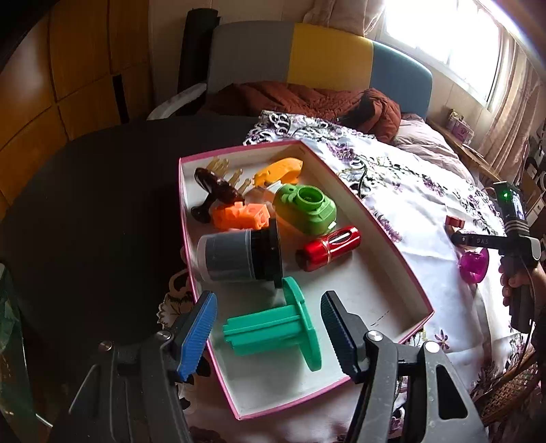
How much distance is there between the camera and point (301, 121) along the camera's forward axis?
0.406 metres

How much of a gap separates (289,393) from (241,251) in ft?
0.395

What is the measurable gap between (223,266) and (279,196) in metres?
0.102

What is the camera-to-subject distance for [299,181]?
28.9 centimetres

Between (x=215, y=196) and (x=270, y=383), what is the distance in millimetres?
186

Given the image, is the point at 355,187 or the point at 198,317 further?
the point at 355,187

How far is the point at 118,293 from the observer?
0.172 metres

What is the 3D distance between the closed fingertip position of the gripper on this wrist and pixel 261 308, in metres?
0.054

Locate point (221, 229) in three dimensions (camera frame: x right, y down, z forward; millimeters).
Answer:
(-51, -9, 223)

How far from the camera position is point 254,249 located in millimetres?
156

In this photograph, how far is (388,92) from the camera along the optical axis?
0.716 meters

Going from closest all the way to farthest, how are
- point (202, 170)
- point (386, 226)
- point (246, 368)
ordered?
1. point (246, 368)
2. point (202, 170)
3. point (386, 226)

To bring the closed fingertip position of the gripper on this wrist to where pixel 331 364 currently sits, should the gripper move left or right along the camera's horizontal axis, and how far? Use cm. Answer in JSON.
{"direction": "right", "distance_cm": 5.3}

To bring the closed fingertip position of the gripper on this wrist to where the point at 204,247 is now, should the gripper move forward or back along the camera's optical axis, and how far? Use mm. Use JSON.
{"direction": "forward", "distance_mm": 32}

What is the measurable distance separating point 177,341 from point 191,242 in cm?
14.7

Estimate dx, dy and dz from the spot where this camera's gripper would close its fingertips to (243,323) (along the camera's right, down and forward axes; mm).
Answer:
(-17, 24, 5)

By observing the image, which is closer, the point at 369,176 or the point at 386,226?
the point at 386,226

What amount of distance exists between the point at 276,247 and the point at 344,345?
8.8 centimetres

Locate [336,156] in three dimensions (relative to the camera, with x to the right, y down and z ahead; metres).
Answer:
(0.131, -0.157, 0.366)

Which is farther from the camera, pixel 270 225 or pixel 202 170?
pixel 202 170

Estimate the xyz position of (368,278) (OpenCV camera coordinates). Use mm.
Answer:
(105, 43, 200)

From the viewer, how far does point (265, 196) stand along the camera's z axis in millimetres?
236

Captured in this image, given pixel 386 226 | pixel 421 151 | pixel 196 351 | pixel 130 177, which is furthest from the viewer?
pixel 421 151

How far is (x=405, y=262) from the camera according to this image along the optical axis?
17.8 centimetres

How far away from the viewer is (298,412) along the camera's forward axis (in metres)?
0.124

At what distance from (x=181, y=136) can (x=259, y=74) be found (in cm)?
67.5

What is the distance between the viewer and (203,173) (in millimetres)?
199
